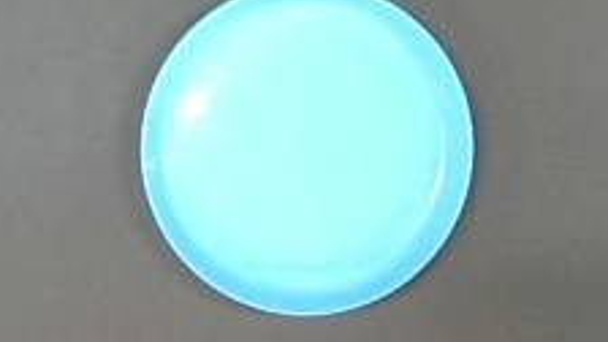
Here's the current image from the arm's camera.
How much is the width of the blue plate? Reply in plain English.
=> It measures about 18.6 centimetres.
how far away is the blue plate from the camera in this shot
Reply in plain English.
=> It's about 59.9 centimetres away.
